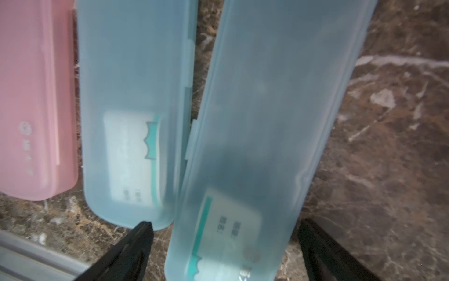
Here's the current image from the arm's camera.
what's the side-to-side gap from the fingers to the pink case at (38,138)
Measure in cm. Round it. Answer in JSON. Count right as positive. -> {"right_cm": -13}
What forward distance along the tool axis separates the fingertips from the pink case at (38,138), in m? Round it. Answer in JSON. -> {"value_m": 0.04}
